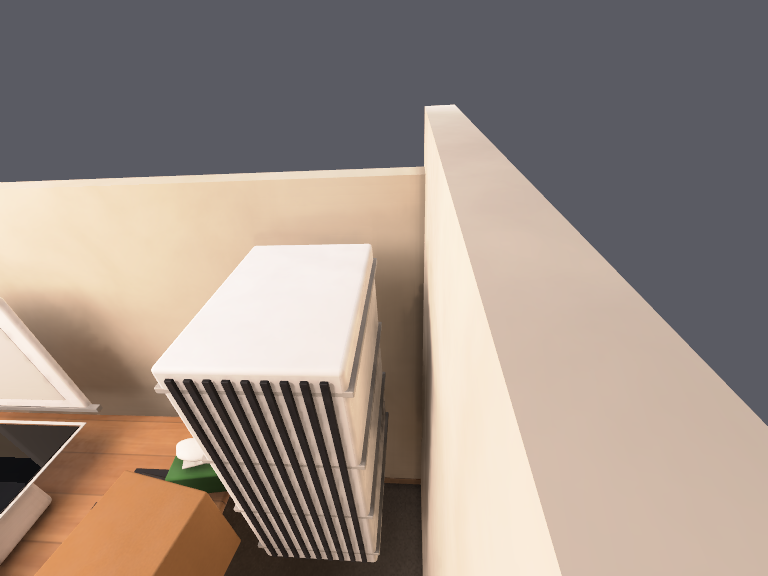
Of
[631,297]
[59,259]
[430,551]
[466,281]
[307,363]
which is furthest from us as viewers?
[59,259]

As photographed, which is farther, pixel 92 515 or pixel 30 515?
pixel 30 515

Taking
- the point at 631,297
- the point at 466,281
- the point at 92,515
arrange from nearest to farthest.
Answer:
the point at 631,297, the point at 466,281, the point at 92,515

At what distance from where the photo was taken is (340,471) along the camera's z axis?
25.98 inches

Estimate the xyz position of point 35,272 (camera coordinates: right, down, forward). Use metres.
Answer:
(-1.227, -0.055, 1.181)

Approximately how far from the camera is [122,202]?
100.8 cm

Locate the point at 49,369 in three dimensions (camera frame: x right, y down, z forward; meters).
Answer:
(-1.146, 0.279, 1.150)

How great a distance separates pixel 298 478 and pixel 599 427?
2.338 feet

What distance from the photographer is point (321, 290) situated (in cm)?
69.6

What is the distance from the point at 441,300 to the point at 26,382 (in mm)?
1588

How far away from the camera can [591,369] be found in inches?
5.25

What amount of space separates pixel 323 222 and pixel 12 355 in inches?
45.04

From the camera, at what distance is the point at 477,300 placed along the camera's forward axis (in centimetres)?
18.6

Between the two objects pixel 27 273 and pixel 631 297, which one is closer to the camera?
pixel 631 297

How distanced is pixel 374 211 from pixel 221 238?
0.49 meters

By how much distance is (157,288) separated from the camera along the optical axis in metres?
1.18

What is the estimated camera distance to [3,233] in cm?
109.8

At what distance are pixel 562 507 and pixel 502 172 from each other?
336mm

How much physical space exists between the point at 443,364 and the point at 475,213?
19.7 centimetres

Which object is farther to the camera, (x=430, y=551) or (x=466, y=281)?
(x=430, y=551)

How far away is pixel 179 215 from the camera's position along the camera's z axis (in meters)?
1.02

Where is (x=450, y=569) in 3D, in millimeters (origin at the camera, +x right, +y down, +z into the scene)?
(67, 282, 336)

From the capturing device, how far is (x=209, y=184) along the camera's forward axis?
37.71 inches
